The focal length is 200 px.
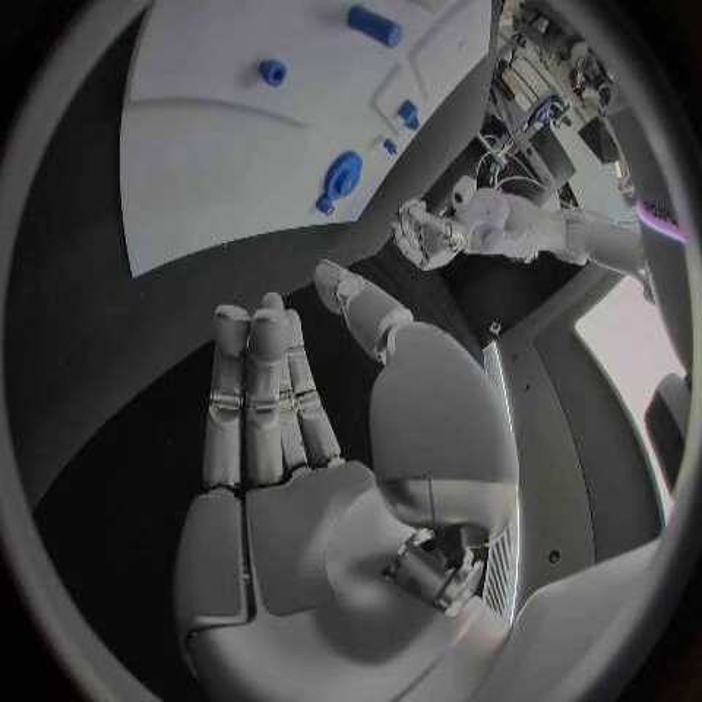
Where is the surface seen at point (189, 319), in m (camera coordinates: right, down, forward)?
(-0.203, -0.032, 0.205)

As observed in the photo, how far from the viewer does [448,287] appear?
6.858 feet

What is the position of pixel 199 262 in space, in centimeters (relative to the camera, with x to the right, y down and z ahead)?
(-15.1, -7.2, 16.2)

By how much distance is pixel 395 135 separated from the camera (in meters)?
0.223

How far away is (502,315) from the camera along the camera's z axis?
5.947 ft

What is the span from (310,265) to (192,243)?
0.292 metres

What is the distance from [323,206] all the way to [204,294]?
0.592 ft

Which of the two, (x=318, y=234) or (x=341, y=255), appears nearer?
(x=318, y=234)

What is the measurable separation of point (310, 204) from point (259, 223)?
78mm

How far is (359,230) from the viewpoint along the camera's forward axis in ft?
1.529

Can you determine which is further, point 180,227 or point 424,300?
point 424,300

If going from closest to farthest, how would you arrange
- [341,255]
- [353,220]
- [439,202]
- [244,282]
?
[244,282] < [353,220] < [341,255] < [439,202]

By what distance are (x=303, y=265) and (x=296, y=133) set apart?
252 mm

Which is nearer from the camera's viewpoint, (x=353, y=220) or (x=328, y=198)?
(x=328, y=198)

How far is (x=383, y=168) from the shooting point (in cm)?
29.0

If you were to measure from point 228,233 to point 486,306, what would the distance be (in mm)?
2459

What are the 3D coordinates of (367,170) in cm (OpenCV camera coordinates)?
(3.5, -22.9, 26.1)

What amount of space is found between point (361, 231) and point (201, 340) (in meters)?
0.425

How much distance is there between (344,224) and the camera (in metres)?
0.377

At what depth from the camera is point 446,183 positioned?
3.483 feet

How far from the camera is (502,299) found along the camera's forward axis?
5.683ft

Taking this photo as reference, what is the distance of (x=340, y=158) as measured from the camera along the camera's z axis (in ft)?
0.647

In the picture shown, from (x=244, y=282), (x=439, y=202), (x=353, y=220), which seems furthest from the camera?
(x=439, y=202)
